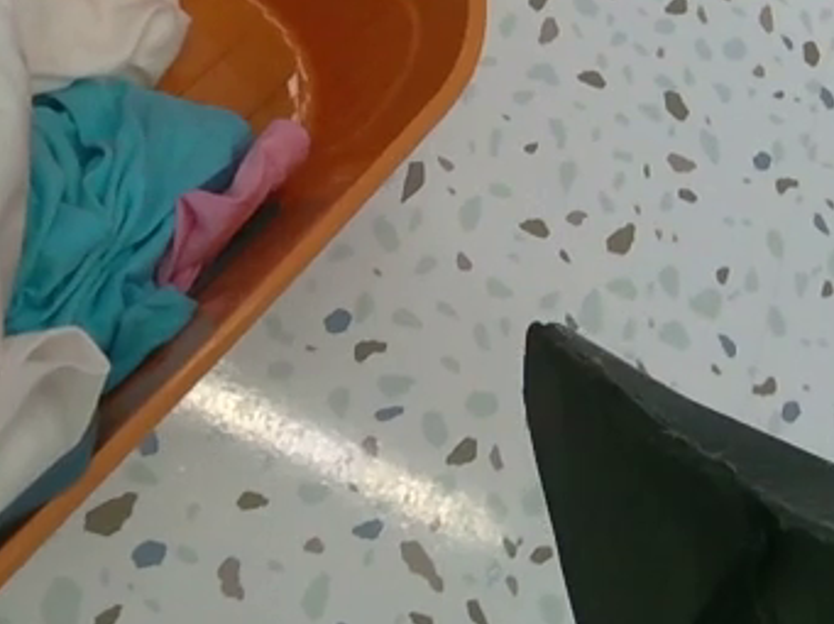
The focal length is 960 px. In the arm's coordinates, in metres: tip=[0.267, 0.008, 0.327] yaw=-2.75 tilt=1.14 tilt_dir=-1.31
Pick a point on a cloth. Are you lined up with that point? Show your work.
Cloth: at (209, 216)
Spot straight below the gripper: (105, 405)
Gap right in the picture ≈ 0.040 m
Gap up in the picture ≈ 0.076 m
Picture right, in the arm's axes = (cos(yaw), sin(yaw)) = (cos(-2.75), sin(-2.75)) = (-0.924, -0.382)
Picture up, in the arm's axes = (-sin(yaw), cos(yaw)) = (0.382, -0.924)
Move = gap right × picture right + gap up × picture up = 0.040 × (-0.924, -0.382) + 0.076 × (0.382, -0.924) = (-0.008, -0.086) m
New position = tip + move = (0.267, 0.008) + (-0.008, -0.086) = (0.259, -0.078) m
Length of the move = √((-0.008)² + (-0.086)²) = 0.086 m
Lined up (within 0.02 m)? 0.086 ≥ 0.02, so no
